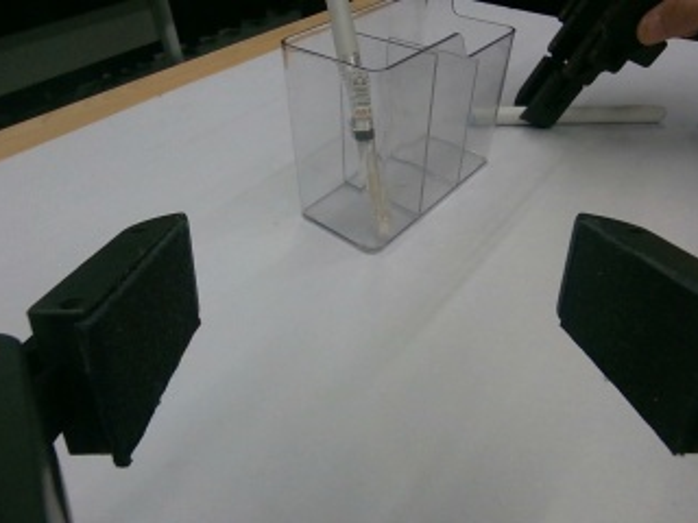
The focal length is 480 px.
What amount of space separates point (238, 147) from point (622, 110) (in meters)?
0.29

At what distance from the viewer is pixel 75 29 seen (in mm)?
1489

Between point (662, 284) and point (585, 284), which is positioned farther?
point (585, 284)

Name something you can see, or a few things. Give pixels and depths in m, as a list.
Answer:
- pen [356, 107]: 0.208 m

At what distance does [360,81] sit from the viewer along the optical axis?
7.80 inches

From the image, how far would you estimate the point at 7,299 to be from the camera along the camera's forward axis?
0.25 metres

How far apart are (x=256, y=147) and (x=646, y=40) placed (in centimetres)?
25.7

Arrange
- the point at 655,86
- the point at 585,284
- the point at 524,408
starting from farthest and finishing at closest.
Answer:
the point at 655,86, the point at 524,408, the point at 585,284

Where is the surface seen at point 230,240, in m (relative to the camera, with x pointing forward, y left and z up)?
(0.274, 0.069, 0.012)

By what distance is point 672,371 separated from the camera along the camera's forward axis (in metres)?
0.08

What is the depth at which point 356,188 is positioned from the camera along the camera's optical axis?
0.787 feet

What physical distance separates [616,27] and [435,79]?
0.468 feet

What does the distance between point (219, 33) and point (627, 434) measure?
268.6 cm

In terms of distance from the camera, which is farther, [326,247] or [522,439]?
[326,247]

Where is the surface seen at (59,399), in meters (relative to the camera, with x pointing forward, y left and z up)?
(0.068, 0.042, -0.020)

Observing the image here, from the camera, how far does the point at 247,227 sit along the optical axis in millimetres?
283

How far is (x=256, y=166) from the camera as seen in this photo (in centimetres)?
33.1

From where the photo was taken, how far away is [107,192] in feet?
1.02
